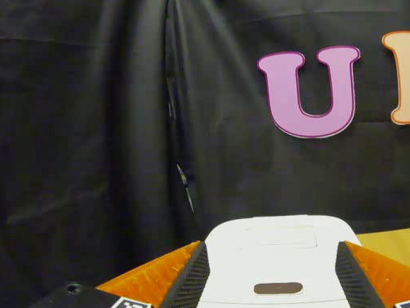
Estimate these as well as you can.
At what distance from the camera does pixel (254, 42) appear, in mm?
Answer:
Roughly 734 mm
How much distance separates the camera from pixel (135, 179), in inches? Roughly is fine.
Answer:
Roughly 27 in
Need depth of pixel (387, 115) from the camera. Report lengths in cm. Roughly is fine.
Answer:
Roughly 58 cm
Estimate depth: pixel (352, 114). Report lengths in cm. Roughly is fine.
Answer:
Roughly 63 cm
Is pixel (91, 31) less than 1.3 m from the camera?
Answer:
Yep
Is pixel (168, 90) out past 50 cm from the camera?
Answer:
Yep
